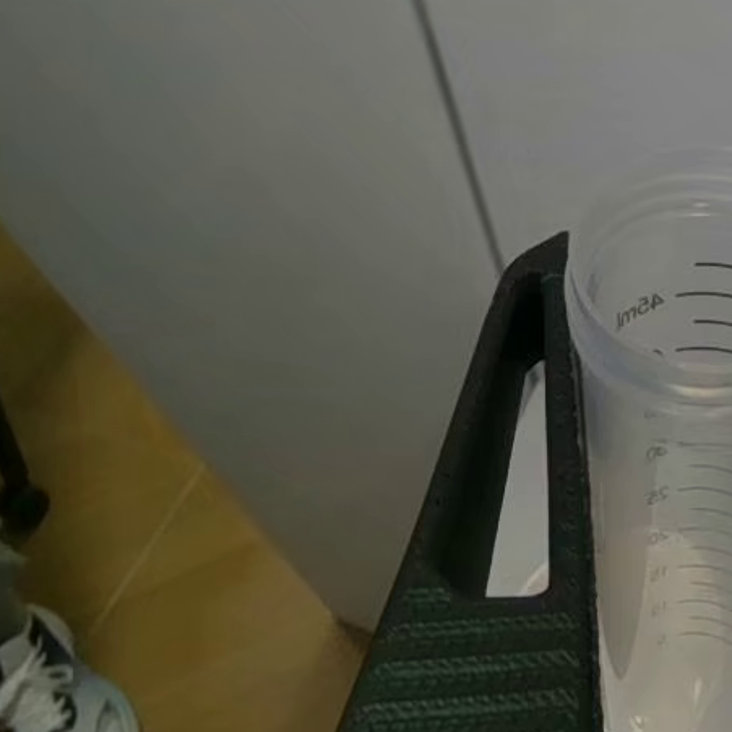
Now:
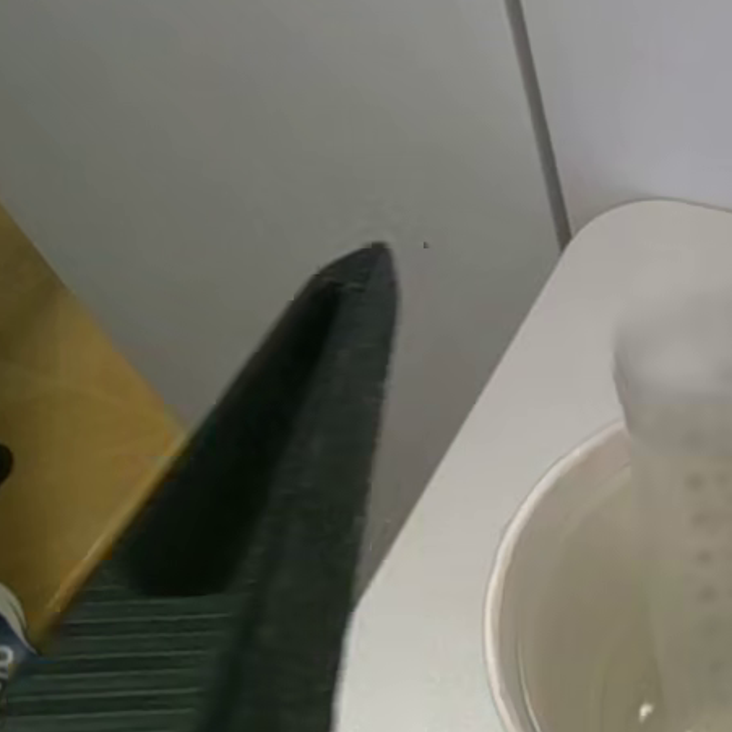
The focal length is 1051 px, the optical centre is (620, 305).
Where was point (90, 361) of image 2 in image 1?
[113, 407]
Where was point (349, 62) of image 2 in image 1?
[375, 257]
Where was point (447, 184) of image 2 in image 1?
[446, 332]
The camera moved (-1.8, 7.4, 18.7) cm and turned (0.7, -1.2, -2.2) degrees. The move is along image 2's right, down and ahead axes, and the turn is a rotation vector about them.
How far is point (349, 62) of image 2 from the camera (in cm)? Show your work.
In image 1: (375, 257)
Lens distortion: small
Corrected for the turn = (375, 257) rotated by (-0.7, 1.2, 2.2) degrees = (400, 261)
Disparity in y = 261 - 62 = 199 px
Pixels from centre = 261 - 305 = -44 px
Depth = (focal length * move down - pixels from centre * move ahead) / disparity = (1051 * 7.4 - (-44) * 18.7) / 199 = (7777.4 - (-822.8)) / 199 = 8600.2 / 199 = 43.2 cm
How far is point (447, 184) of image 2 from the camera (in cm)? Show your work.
In image 1: (446, 332)
Lens distortion: small
Corrected for the turn = (446, 332) rotated by (-0.7, 1.2, 2.2) degrees = (467, 338)
Disparity in y = 338 - 184 = 154 px
Pixels from centre = 338 - 305 = 33 px
Depth = (focal length * move down - pixels from centre * move ahead) / disparity = (1051 * 7.4 - 33 * 18.7) / 154 = (7777.4 - 617.1) / 154 = 7160.3 / 154 = 46.5 cm
